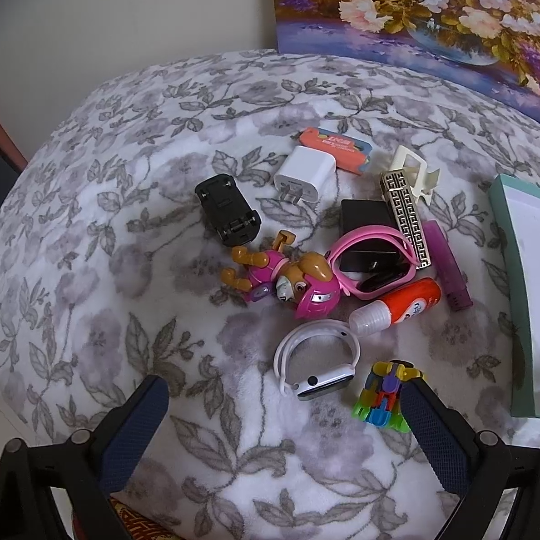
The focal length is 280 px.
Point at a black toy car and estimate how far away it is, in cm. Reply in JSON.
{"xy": [227, 209], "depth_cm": 21.5}
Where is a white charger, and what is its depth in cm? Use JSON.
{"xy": [304, 172], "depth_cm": 21.7}
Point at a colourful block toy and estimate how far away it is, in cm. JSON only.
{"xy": [386, 395], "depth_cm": 15.2}
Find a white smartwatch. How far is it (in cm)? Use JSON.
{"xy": [316, 359], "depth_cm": 18.9}
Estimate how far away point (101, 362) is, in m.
0.20
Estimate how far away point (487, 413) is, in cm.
15.9
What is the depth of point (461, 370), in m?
0.17
